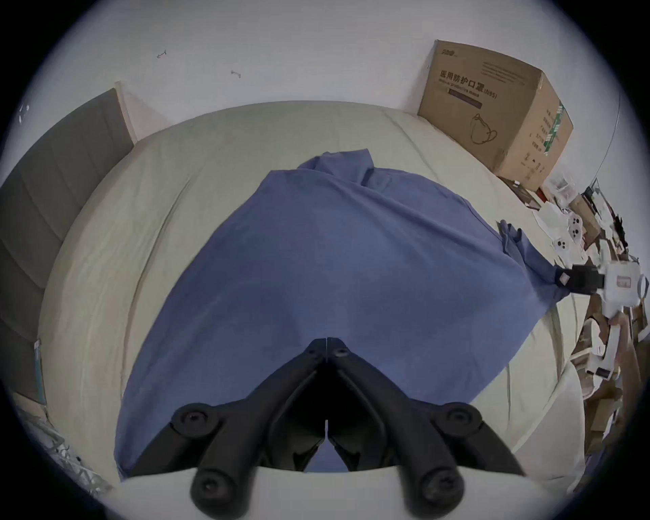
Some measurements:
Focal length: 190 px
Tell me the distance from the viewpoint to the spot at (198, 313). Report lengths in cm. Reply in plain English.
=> The camera is separated from the spot at (198, 313) by 16.1 cm.
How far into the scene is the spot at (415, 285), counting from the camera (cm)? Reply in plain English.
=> From the lens, the spot at (415, 285) is about 19.4 cm away.
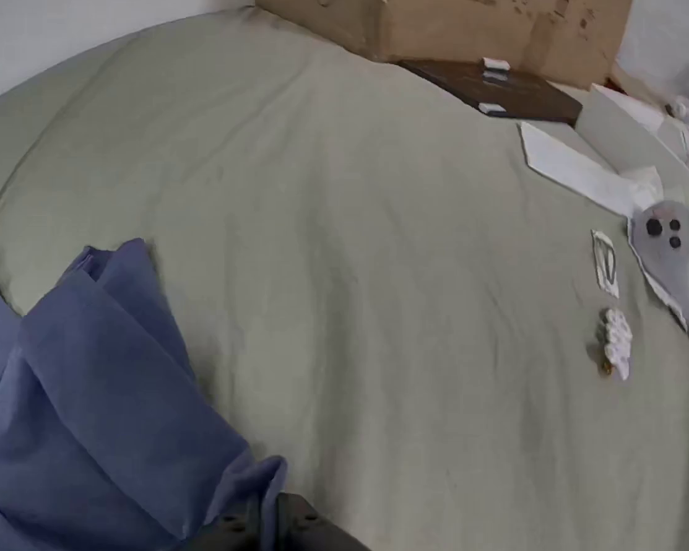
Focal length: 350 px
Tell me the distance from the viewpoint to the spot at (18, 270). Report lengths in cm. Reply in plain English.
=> The camera is separated from the spot at (18, 270) by 15.7 cm.
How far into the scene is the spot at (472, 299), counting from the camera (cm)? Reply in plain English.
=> From the lens, the spot at (472, 299) is about 16.5 cm away.
